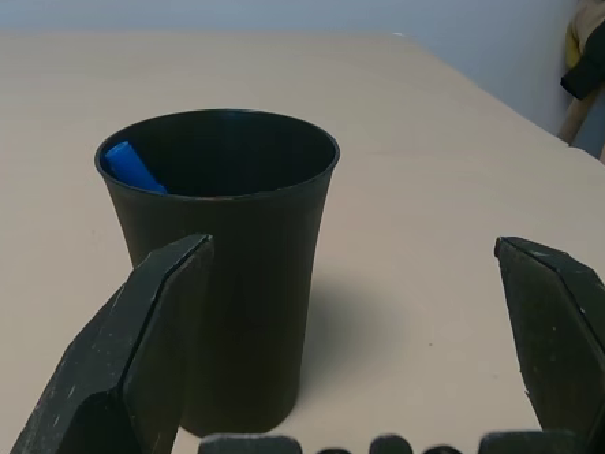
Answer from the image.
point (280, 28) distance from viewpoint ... 1.349m.
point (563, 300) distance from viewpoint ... 0.093m.
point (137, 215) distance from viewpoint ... 0.164m.
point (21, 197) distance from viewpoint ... 0.395m.
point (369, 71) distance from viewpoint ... 0.762m.
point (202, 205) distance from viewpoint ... 0.154m.
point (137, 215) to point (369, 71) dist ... 0.654m.
